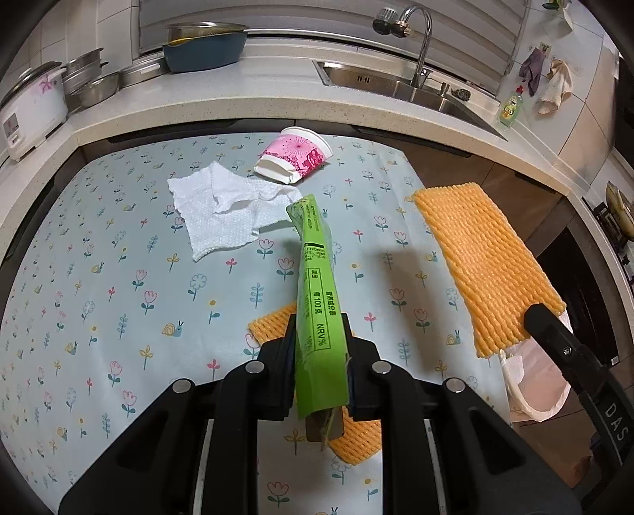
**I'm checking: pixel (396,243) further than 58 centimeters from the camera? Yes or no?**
No.

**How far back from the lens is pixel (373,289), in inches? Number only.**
8.8

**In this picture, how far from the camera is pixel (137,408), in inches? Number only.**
5.0

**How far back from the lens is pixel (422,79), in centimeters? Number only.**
66.6

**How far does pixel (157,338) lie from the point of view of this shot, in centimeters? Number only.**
16.6

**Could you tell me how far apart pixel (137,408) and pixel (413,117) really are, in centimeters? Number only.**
56.3

